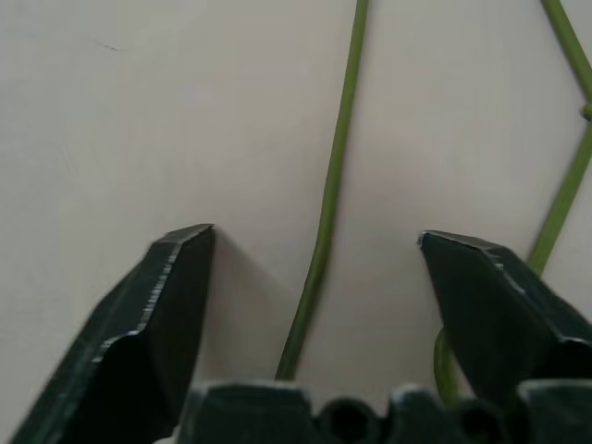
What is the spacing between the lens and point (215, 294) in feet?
0.325

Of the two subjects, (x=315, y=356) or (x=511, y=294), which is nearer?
(x=511, y=294)

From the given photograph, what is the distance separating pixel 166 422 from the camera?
65 millimetres

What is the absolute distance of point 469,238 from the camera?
87 mm

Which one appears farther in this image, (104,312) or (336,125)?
(336,125)

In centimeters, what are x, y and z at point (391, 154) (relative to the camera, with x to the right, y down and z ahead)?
(3.1, -2.1, 11.2)

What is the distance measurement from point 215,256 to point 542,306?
0.076 m

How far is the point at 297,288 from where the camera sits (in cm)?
10.0

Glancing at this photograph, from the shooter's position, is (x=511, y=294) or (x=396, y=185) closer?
(x=511, y=294)

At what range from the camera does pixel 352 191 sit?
0.108 m

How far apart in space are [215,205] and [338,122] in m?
0.046

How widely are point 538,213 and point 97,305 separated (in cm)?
11.7

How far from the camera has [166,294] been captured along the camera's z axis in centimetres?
6.4

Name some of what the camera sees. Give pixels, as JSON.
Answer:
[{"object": "hanger", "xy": [326, 212]}]

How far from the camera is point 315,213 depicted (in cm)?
10.6

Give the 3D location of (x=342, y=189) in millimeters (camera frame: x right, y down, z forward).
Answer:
(15, -10, 109)

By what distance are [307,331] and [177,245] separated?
44mm

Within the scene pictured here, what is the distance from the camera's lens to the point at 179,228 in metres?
0.094
